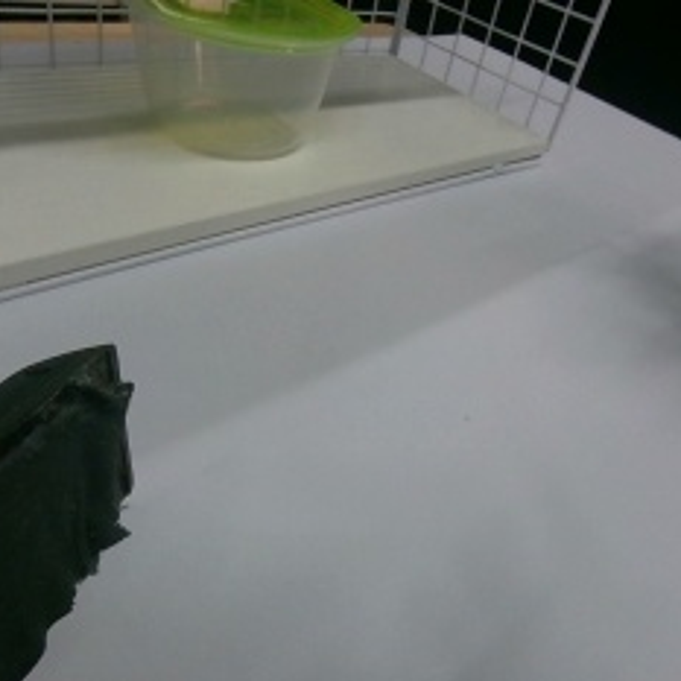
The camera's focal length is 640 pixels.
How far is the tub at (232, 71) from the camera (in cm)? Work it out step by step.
Real size: about 8.2 cm
Edge pixels: (144, 80), (328, 80)
Size in pixels = 328 - 144 = 184 px
Distance = focal length * real size / size in pixels = 640 * 8.2 / 184 = 28.5 cm
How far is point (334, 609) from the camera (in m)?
0.16
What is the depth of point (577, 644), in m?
0.17
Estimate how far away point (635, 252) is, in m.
0.36
